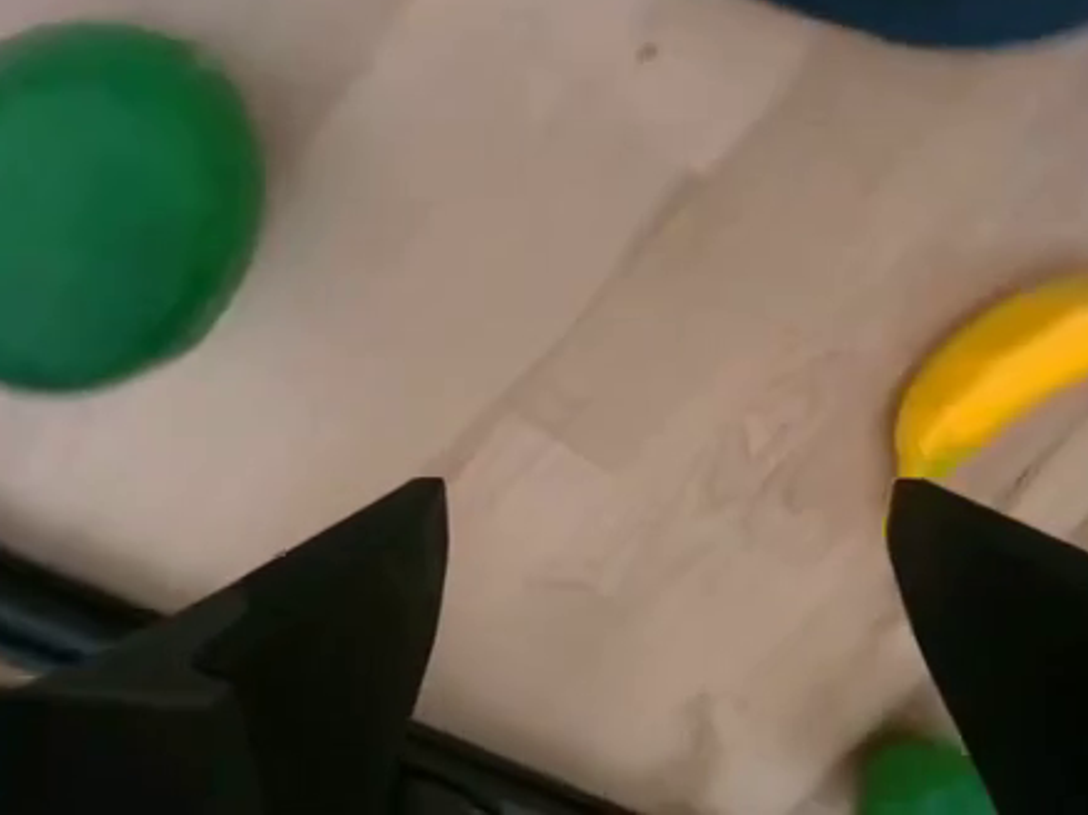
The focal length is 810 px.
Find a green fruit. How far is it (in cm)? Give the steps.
Position in the image: (70, 170)
Opposite edges: (67, 26), (67, 388)
Span in pixels = 388 - 26 = 362 px
Physical span ~ 7.3 cm
Depth = focal length * physical span / span in pixels = 810 * 7.3 / 362 = 16.3 cm
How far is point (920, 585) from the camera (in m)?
0.11
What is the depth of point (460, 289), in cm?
23.4
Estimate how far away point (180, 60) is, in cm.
16.7
